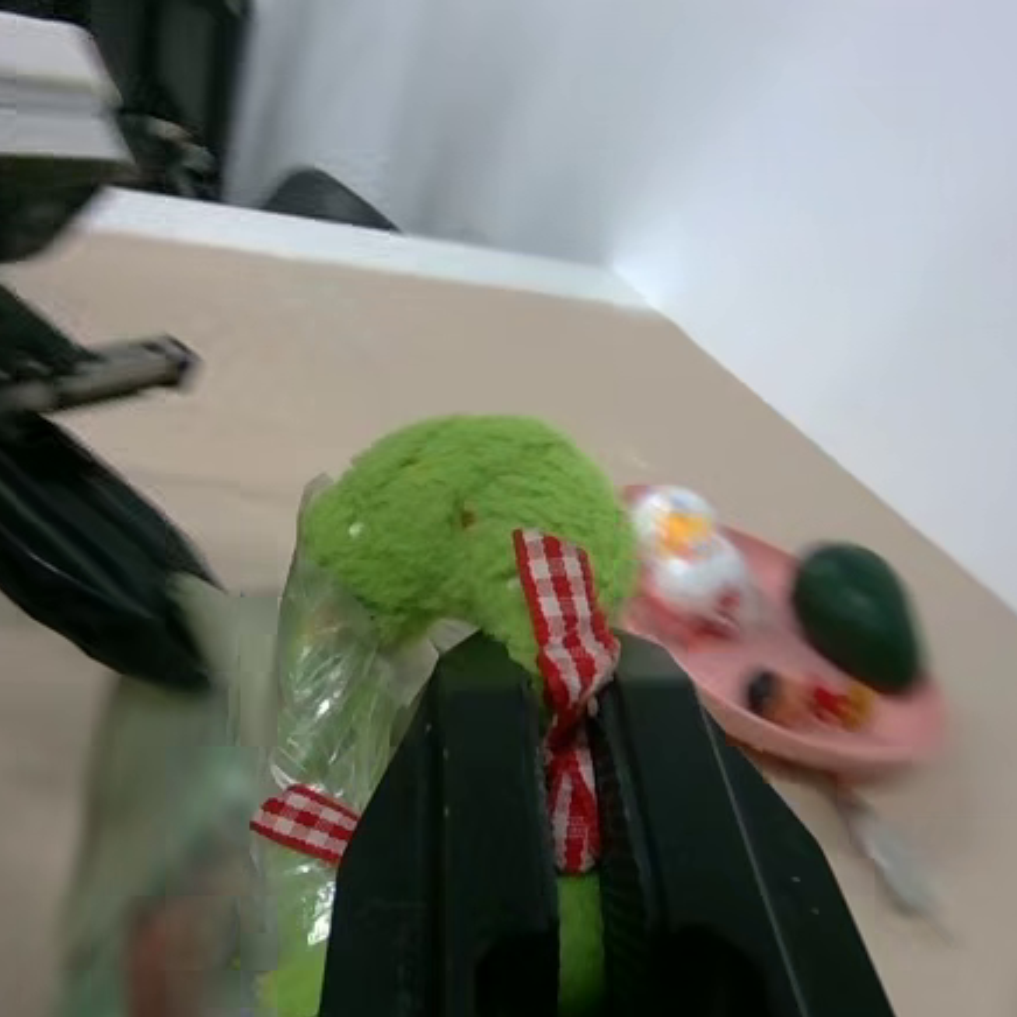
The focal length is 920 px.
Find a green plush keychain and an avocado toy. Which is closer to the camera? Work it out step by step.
Green plush keychain: at (414, 525), depth: about 10.6 cm
Avocado toy: at (850, 600), depth: about 46.2 cm
Compare the depths: 10.6 < 46.2
Answer: green plush keychain
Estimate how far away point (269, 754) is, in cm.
11.8
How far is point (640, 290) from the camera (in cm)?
90.2
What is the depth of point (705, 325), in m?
0.84
